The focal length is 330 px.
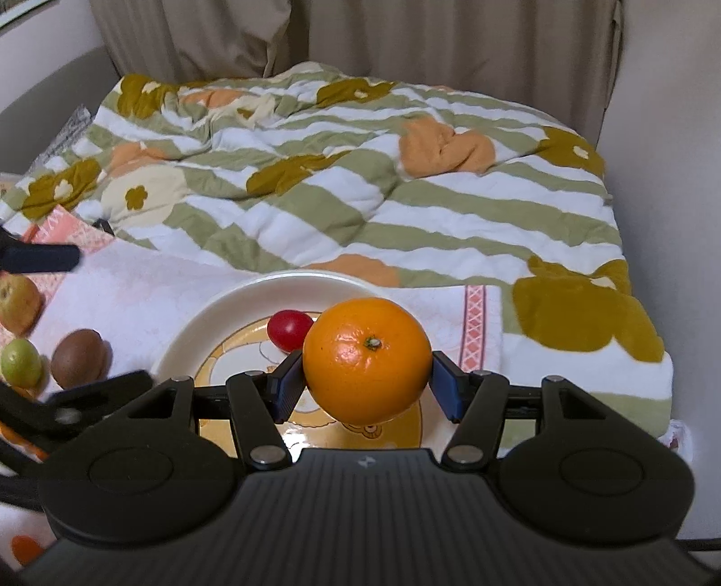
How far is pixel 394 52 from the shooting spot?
1020 millimetres

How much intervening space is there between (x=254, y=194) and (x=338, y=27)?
807 mm

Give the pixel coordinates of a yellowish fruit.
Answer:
(17, 304)

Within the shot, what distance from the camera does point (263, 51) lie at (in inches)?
39.95

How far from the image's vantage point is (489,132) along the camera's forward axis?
704 millimetres

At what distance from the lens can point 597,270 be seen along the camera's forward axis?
0.446 m

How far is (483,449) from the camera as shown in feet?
0.192

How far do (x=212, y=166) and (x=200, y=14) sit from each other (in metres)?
0.803

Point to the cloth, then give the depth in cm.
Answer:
(149, 288), 27.9 cm

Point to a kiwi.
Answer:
[78,358]

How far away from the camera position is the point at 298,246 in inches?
20.71

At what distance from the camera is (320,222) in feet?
1.770

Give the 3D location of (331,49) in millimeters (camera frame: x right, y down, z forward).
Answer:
(-123, -847, 1044)

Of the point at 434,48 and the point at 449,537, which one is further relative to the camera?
the point at 434,48

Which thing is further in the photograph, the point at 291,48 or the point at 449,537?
the point at 291,48

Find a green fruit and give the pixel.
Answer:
(20, 363)

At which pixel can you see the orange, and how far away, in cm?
(366, 358), 11.5 cm

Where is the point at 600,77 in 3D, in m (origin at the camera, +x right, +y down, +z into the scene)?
(0.750, -0.636, 0.727)

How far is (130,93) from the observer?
81.2cm

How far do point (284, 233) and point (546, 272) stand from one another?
41.3cm

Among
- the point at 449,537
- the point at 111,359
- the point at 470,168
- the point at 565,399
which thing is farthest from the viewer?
the point at 470,168

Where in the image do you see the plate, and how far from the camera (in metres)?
(189, 333), 0.214 metres

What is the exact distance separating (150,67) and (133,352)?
1.573 m
